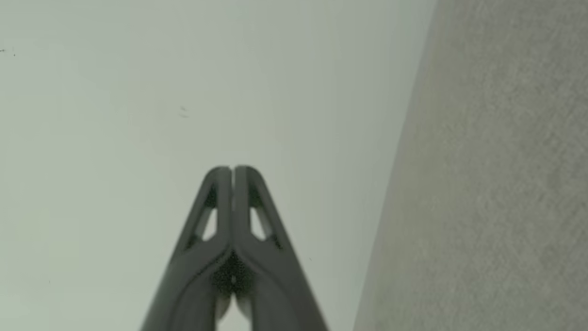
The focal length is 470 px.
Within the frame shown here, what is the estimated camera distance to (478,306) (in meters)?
0.28

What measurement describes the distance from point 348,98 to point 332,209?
204mm

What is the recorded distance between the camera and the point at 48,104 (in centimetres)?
60.9

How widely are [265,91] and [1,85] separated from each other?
1.207 feet

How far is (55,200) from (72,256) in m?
0.13

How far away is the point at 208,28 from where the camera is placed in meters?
0.56

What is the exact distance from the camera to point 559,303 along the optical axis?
0.22 meters

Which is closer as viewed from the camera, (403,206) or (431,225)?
(431,225)

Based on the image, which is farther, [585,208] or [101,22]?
[101,22]

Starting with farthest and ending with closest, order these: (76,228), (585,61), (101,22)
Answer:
1. (76,228)
2. (101,22)
3. (585,61)

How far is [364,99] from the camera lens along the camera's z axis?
0.64 m

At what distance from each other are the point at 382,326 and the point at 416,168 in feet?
0.60

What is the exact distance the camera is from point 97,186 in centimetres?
70.2

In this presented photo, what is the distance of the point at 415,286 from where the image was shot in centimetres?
38.6

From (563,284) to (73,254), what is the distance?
77.8cm

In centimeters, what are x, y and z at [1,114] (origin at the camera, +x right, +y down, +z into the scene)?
(-42.3, -7.4, 61.3)

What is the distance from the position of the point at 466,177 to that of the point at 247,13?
1.175 feet

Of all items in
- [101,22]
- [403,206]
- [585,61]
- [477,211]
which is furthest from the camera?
[101,22]

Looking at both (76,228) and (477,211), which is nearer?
(477,211)

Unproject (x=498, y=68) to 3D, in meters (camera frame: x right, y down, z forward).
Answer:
(0.110, -0.053, 0.265)

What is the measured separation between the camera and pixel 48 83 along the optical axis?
1.939 feet

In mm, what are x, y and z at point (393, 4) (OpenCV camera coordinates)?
(116, -191, 560)

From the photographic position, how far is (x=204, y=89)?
0.61 meters
